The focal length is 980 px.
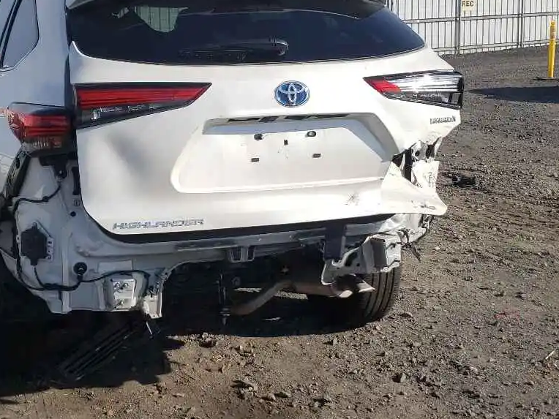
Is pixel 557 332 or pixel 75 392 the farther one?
pixel 557 332

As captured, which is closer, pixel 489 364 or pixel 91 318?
pixel 91 318

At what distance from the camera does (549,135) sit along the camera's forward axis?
39.6 ft

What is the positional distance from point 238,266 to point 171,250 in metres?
0.35

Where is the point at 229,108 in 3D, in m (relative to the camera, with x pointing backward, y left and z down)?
(-3.74, 0.19, -0.39)

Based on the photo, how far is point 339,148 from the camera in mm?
3996

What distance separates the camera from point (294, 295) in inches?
224

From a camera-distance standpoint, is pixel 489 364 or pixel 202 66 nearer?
pixel 202 66

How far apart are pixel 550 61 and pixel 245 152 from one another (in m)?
17.5

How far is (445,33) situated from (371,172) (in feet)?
92.4

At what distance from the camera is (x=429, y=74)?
421 centimetres

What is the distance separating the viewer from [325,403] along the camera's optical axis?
174 inches

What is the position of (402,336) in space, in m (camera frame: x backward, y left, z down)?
(-5.23, -0.64, 0.67)

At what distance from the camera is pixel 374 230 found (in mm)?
4154

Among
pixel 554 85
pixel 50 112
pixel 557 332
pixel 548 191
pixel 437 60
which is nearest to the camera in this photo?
pixel 50 112

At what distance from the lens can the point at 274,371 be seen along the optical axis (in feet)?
15.7

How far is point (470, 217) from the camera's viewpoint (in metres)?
7.96

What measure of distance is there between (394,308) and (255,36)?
2.23m

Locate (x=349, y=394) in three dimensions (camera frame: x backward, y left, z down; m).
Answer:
(-4.51, -0.32, 0.85)

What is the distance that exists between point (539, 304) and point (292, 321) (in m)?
1.47

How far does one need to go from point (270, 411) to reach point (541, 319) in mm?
1905

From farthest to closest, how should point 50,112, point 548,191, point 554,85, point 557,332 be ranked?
1. point 554,85
2. point 548,191
3. point 557,332
4. point 50,112

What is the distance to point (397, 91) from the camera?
162 inches
